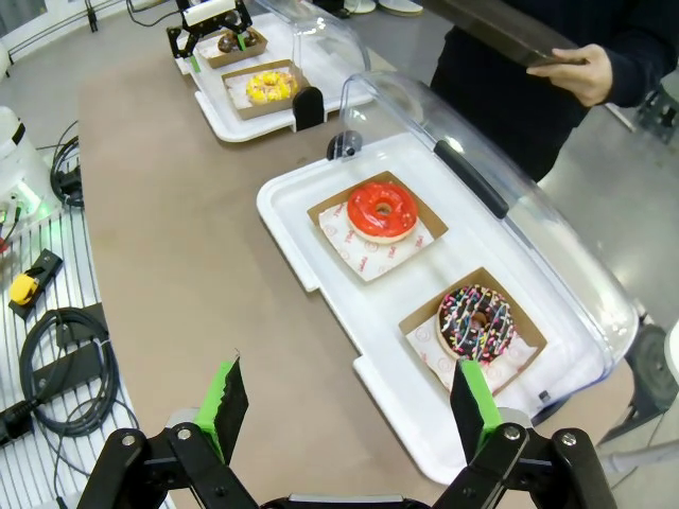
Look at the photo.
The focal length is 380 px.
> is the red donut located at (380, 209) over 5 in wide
No.
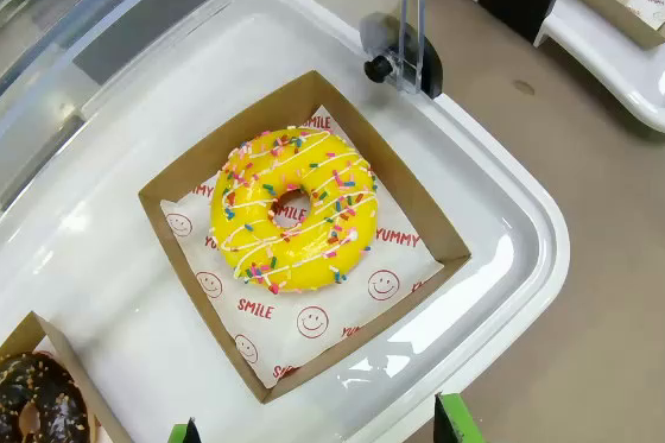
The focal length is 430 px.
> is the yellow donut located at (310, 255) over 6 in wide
No.
